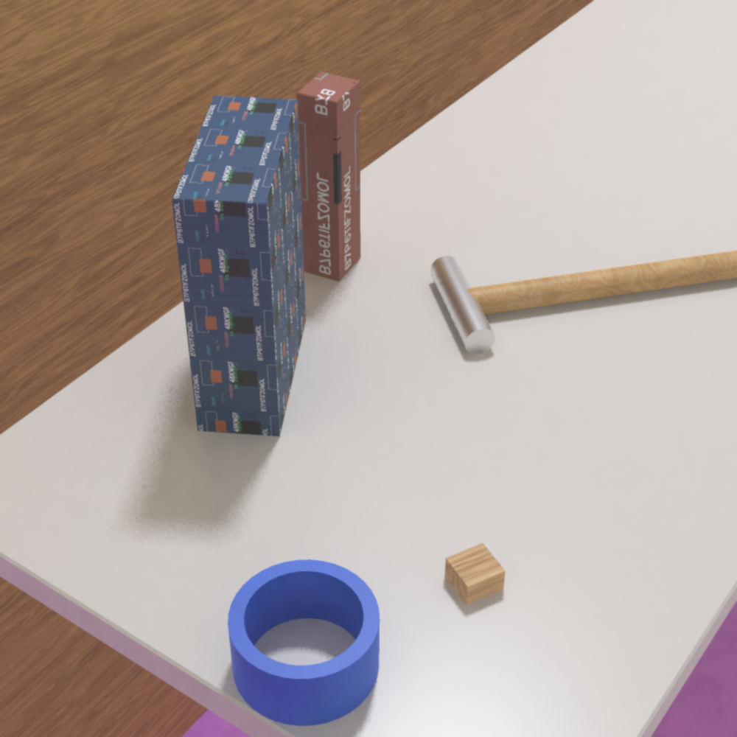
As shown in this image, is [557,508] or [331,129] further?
[331,129]

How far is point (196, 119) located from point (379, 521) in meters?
0.622

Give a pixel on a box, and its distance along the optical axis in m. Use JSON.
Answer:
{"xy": [242, 263], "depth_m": 0.917}

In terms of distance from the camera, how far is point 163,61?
132.4 centimetres

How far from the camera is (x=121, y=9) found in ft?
4.086

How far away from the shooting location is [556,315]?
1.143 metres

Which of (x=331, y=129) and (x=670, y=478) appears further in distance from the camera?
(x=331, y=129)

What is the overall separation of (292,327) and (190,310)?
0.123 m

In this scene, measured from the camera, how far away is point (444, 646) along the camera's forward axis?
86.3 centimetres

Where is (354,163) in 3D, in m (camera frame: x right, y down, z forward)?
(-0.013, -0.179, 1.133)

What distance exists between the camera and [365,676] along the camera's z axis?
0.817 meters

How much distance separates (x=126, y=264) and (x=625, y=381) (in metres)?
0.586

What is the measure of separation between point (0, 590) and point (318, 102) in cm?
68.9

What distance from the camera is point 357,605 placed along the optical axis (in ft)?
2.758

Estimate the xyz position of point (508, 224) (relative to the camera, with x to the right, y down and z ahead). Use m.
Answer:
(0.136, -0.139, 1.255)

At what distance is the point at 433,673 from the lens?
0.847m

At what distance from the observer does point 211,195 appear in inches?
35.07
